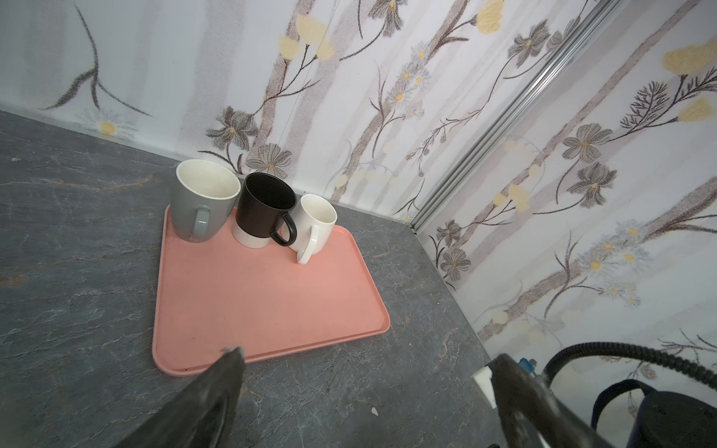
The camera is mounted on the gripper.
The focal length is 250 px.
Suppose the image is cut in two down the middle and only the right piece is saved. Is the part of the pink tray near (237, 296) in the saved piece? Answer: no
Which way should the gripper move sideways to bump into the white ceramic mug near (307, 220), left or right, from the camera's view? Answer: left
